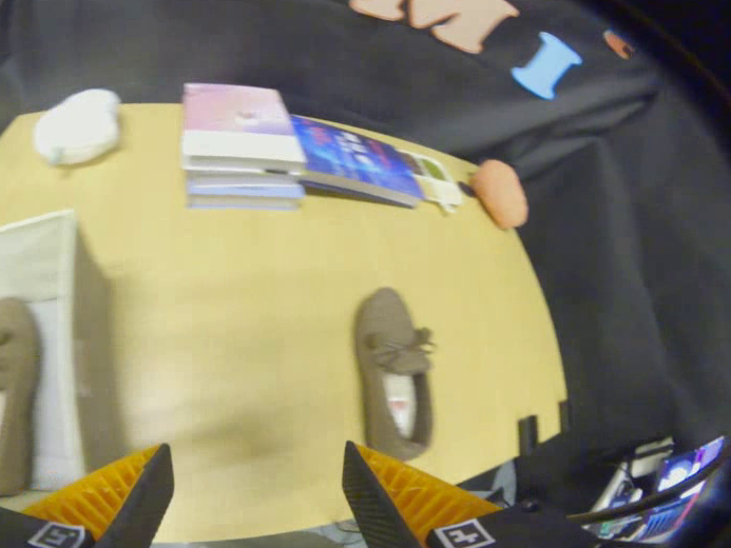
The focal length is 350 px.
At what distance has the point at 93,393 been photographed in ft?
0.59

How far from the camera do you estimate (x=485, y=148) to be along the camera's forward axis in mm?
1012

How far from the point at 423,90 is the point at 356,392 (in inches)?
33.74

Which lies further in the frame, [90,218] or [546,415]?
[546,415]

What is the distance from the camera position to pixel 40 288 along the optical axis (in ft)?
0.75

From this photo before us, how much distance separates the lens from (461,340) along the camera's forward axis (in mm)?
521

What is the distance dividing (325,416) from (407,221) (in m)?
0.42

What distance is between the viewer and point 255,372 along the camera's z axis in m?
0.34

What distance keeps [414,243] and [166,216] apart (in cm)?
39.5

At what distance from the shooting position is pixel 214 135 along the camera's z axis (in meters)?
0.40

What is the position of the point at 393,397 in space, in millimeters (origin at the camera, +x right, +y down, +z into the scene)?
(35, 146, 344)

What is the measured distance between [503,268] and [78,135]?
82.1 cm

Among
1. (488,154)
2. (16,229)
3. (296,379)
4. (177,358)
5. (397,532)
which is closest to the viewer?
(397,532)

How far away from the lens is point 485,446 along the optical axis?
0.45 metres

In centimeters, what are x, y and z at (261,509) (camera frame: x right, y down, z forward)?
(-8.8, 26.9, 25.8)

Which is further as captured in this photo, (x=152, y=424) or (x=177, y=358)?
(x=177, y=358)

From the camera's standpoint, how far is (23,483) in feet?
0.44

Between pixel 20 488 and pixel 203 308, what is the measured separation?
304mm

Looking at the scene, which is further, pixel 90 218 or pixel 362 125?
pixel 362 125

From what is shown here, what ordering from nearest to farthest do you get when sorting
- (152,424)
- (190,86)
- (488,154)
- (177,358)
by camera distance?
1. (152,424)
2. (177,358)
3. (190,86)
4. (488,154)

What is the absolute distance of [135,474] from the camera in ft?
0.27

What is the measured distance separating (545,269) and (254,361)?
1035mm

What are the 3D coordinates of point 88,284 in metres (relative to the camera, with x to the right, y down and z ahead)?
(-0.222, 0.001, 0.216)
